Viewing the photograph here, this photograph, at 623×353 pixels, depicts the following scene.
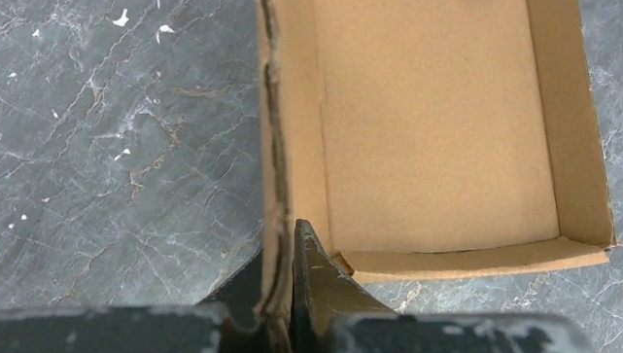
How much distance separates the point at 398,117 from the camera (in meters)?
0.23

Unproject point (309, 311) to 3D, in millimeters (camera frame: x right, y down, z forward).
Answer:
(0, 24, 74)

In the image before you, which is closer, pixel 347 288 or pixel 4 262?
pixel 347 288

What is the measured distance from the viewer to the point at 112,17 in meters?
0.23

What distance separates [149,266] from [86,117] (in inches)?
3.42

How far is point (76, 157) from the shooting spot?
0.22 meters

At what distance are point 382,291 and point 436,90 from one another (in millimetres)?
114

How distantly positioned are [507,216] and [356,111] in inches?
3.95

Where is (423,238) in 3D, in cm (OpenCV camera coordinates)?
(5.9, 3.3, 22.3)

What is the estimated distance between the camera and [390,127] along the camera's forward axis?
22.9cm

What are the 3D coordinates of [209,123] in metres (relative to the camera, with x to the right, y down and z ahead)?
(-0.055, -0.028, 0.226)

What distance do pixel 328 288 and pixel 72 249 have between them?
17.5cm

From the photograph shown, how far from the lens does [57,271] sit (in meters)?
0.21

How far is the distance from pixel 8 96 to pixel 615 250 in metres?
0.34

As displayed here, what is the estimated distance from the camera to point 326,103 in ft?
0.74

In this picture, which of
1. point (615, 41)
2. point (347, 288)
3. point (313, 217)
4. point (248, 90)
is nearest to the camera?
point (347, 288)

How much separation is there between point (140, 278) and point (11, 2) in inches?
6.64

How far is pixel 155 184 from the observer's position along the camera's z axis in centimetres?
21.8

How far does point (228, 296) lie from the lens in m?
0.08

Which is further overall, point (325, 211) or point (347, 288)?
point (325, 211)

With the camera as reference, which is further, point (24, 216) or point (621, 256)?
point (621, 256)

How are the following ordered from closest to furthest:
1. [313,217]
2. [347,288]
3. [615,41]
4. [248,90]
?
[347,288]
[313,217]
[248,90]
[615,41]

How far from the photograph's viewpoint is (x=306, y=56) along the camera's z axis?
0.737ft
